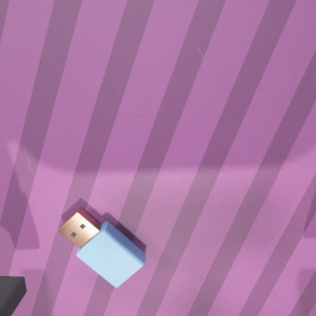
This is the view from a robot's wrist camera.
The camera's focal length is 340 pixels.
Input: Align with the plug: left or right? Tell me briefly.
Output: From what I can see, left.
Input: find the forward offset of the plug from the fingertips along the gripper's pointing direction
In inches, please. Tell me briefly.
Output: Approximately 0.4 inches.
